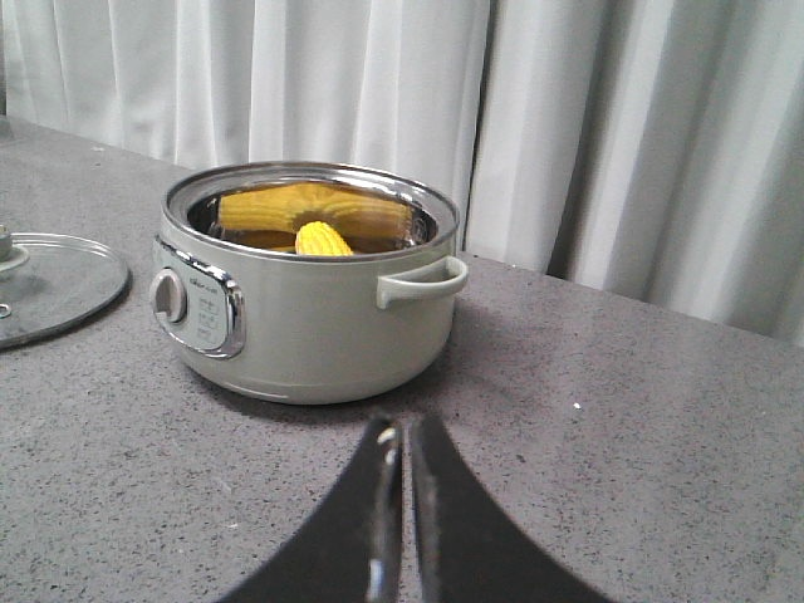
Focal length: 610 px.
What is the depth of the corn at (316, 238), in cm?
53.2
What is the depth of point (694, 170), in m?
0.673
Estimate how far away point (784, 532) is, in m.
0.406
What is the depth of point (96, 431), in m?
0.432
